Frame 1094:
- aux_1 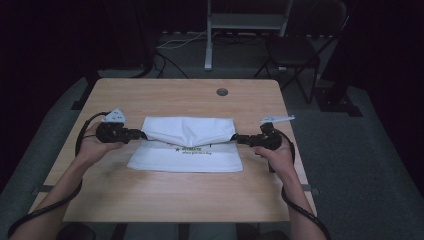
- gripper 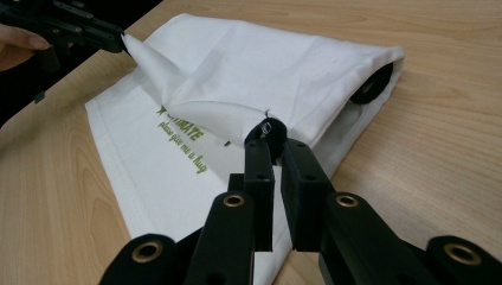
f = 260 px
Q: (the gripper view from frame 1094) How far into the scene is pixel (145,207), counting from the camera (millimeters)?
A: roughly 195mm
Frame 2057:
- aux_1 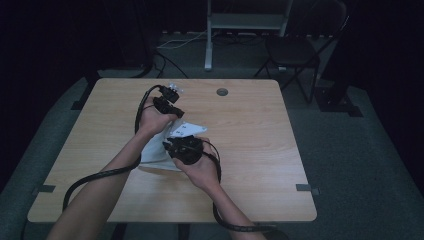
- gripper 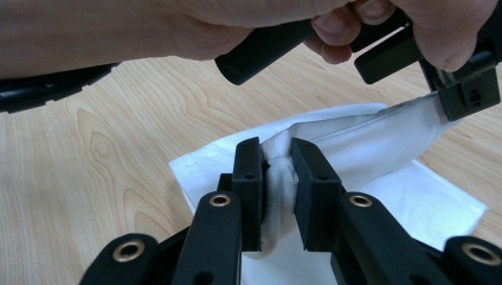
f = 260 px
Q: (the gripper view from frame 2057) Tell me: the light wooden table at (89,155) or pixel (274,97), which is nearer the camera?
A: the light wooden table at (89,155)
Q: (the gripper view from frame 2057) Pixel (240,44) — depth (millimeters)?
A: roughly 90mm
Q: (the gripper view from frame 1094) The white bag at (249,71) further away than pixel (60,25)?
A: nope
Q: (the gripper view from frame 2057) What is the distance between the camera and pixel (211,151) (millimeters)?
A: roughly 241mm
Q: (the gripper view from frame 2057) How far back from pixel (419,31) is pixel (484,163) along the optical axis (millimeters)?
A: roughly 160mm
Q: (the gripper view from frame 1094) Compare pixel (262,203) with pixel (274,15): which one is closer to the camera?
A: pixel (262,203)
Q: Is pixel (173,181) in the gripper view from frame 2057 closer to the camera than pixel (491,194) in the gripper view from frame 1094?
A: nope
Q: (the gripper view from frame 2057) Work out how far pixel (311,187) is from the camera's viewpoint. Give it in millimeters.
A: roughly 92mm
